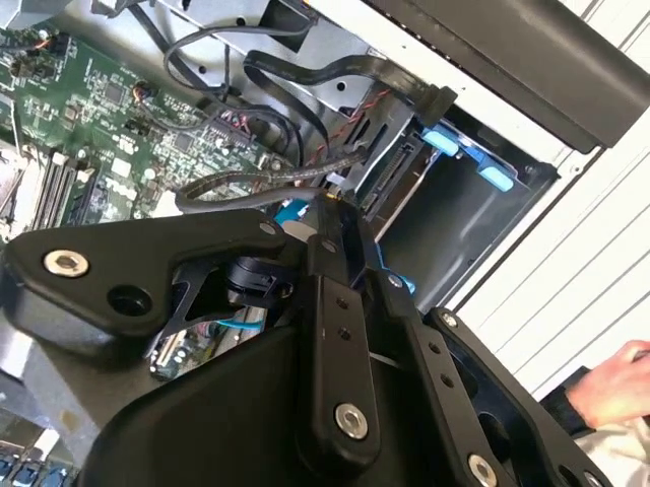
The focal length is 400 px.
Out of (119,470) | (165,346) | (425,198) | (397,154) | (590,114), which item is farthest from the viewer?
(165,346)

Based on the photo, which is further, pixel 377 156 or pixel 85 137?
pixel 85 137

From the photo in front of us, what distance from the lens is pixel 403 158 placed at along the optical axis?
0.616ft

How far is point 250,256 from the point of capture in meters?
0.106

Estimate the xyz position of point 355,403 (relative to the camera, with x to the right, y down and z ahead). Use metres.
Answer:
(0.006, 0.029, 0.071)

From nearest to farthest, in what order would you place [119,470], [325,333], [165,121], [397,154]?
[119,470] → [325,333] → [397,154] → [165,121]

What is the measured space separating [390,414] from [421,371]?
0.47 inches

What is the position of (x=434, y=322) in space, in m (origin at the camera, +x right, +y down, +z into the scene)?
(0.032, 0.024, 0.118)

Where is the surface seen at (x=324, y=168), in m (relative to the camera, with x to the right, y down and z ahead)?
(0.000, -0.038, 0.210)

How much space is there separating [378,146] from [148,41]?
21.2cm

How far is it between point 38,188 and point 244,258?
31.7cm

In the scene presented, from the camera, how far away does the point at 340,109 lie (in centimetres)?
23.0

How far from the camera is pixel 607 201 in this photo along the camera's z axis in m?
0.345

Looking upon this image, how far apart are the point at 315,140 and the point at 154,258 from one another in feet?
0.807

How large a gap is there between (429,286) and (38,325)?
0.197 m

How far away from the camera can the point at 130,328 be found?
0.066m

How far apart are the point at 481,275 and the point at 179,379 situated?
0.537 ft

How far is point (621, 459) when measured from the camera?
715 millimetres

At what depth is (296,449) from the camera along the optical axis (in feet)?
0.218

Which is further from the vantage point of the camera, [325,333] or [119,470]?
[325,333]

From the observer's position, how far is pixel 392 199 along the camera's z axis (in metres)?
0.196

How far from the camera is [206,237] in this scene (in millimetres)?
97

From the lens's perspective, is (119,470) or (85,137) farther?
(85,137)
